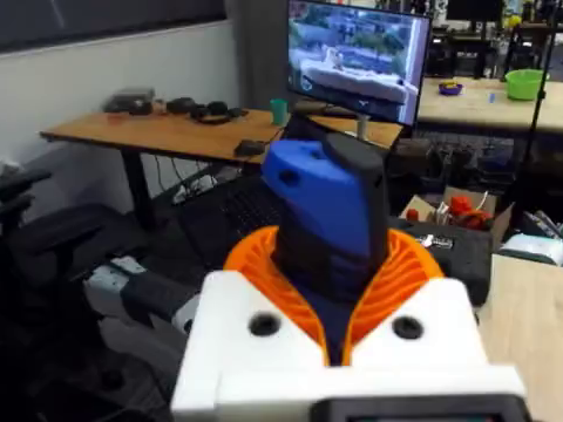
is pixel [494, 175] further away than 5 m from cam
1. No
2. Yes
1
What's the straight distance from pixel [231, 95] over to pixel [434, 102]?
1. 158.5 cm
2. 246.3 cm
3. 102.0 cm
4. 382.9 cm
1
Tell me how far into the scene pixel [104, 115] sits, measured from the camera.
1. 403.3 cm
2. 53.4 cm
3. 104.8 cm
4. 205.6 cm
4
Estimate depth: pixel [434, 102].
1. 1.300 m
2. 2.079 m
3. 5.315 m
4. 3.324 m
2
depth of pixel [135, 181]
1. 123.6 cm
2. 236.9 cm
2
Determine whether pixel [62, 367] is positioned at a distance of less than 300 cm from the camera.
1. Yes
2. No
1
